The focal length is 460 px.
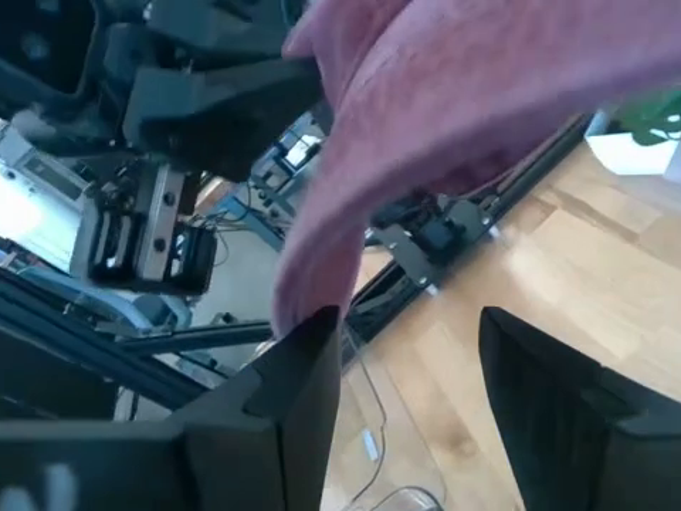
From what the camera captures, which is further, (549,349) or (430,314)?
(430,314)

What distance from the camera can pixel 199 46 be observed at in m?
0.169

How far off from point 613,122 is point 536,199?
14.1 centimetres

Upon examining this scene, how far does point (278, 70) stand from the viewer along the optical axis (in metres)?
0.164

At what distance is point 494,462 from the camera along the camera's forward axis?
1.279ft

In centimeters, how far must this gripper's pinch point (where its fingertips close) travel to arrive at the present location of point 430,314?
45.7

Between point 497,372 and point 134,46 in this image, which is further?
point 134,46

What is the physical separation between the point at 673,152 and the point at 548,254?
15.2 cm

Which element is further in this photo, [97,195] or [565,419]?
[97,195]

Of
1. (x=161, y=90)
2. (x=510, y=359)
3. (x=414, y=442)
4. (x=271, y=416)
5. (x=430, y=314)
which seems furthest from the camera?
(x=430, y=314)

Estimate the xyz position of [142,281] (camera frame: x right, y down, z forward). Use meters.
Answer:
(-0.078, 0.010, 0.189)

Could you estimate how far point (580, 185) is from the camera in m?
0.510

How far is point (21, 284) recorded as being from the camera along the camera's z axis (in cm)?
48.8

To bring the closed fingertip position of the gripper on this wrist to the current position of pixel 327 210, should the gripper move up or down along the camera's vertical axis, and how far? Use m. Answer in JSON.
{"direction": "up", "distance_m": 0.027}

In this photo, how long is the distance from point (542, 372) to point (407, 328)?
50.2 centimetres

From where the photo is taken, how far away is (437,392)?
0.477 meters

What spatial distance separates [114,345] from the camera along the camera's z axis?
0.526 m

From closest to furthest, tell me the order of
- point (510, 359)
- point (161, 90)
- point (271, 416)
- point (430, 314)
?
point (271, 416)
point (510, 359)
point (161, 90)
point (430, 314)

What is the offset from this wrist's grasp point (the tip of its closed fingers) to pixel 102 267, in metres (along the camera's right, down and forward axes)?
(-0.109, -0.014, 0.072)

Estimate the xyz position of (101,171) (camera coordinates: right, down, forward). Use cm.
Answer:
(-9.2, -3.3, 18.5)

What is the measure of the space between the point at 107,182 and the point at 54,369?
10.635 feet

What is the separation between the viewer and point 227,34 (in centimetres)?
16.8

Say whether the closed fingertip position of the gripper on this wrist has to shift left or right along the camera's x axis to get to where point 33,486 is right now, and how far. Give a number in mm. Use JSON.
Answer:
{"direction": "left", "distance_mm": 43}

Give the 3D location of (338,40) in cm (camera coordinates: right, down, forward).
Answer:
(0.0, -6.1, 13.2)

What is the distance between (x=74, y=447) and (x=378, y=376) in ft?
1.753

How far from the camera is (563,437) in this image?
66 millimetres

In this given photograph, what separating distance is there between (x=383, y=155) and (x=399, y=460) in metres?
0.444
